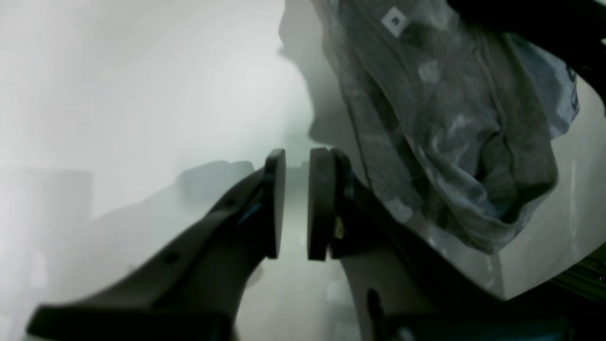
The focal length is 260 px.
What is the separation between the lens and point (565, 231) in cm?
38.9

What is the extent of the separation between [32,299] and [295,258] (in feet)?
0.466

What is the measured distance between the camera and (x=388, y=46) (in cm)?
15.7

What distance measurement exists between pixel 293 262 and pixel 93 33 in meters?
0.171

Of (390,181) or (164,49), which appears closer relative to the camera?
(164,49)

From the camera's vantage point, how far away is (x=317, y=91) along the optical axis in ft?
0.562

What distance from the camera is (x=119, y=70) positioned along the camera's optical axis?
125 mm

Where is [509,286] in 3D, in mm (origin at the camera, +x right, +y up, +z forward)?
(267, -150, 336)

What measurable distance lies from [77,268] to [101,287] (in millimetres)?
16

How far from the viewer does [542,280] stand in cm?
38.1

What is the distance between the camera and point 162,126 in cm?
13.6

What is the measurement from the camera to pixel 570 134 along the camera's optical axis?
342 millimetres

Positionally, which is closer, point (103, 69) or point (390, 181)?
point (103, 69)

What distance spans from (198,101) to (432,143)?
0.486ft

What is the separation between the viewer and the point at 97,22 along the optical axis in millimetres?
118

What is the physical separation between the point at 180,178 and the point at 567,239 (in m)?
0.552

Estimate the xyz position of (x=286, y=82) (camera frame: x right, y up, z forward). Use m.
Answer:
(-0.014, 0.057, 0.161)

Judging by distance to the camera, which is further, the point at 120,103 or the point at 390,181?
the point at 390,181

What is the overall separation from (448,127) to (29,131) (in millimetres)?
230

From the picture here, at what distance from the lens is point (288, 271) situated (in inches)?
7.29

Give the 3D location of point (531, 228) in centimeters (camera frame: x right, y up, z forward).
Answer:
(29.6, -7.3, 33.7)
